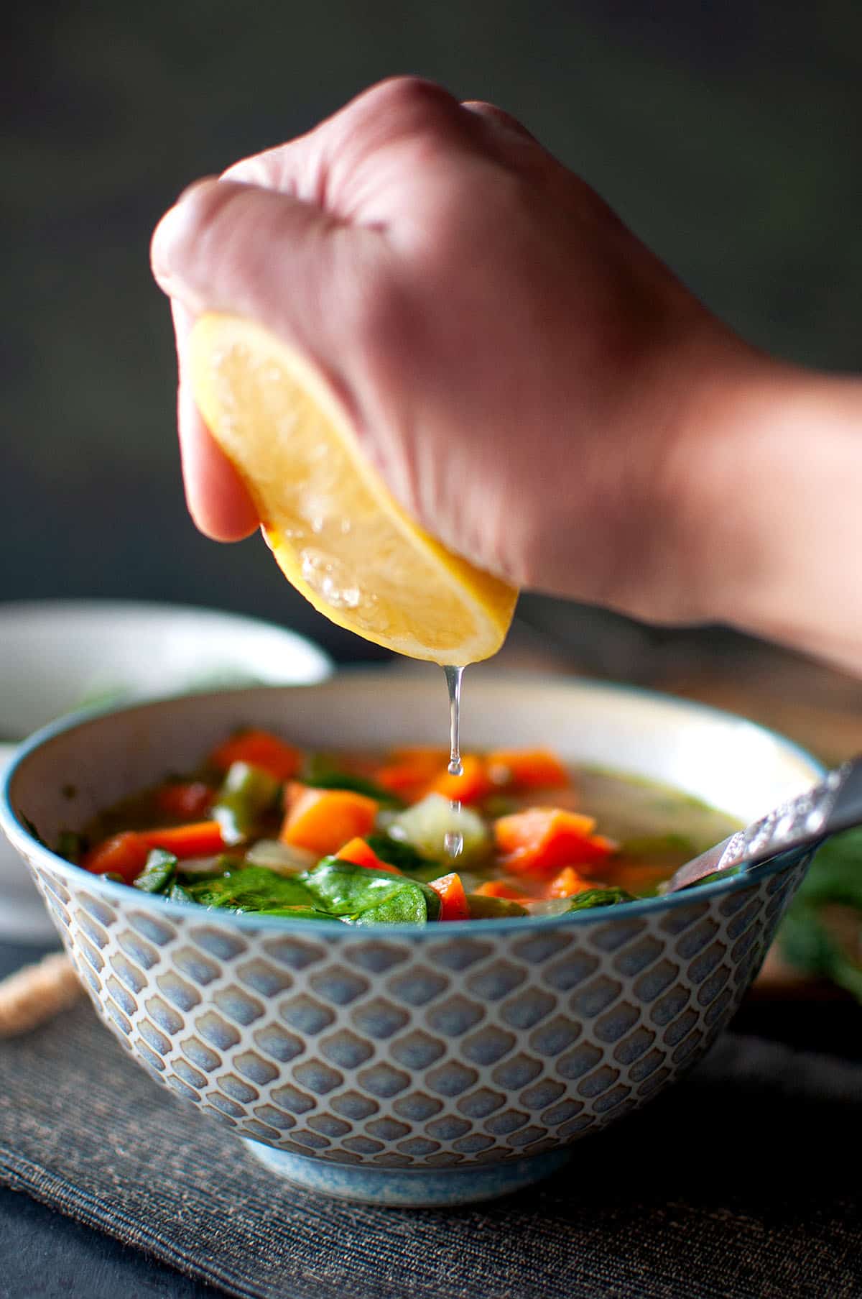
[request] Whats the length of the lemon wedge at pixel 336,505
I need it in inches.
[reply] close to 2.9 inches
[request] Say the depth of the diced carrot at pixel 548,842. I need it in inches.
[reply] Somewhere near 15.5 inches.
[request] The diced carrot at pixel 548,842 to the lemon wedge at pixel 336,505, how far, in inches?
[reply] ~4.0 inches
